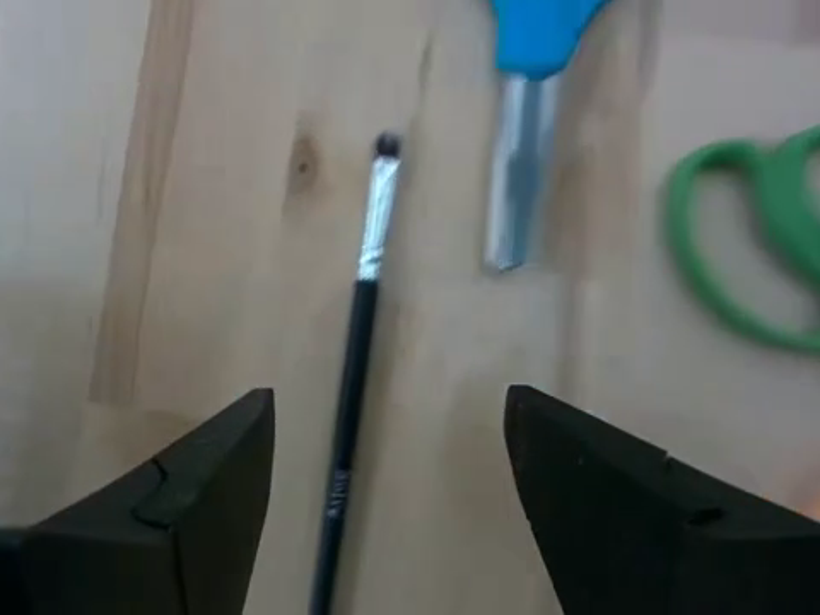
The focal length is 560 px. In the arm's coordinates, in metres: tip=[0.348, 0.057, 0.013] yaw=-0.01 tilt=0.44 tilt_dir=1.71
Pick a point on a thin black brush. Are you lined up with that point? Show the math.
Thin black brush: pixel (368, 291)
Spot straight below the gripper: (389, 399)
Gap right in the image ≈ -0.005 m
Gap up in the image ≈ 0.026 m
Image right, in the arm's axes = (cos(yaw), sin(yaw)) = (cos(-0.01), sin(-0.01)) = (1.000, -0.010)
Image up, in the arm's axes = (-sin(yaw), cos(yaw)) = (0.010, 1.000)
Move = gap right × image right + gap up × image up = -0.005 × (1.000, -0.010) + 0.026 × (0.010, 1.000) = (-0.005, 0.026) m
Target = tip + move = (0.348, 0.057) + (-0.005, 0.026) = (0.343, 0.083) m
Length of the move = √((-0.005)² + 0.026²) = 0.026 m
Lined up (within 0.02 m)? 0.026 ≥ 0.02, so no
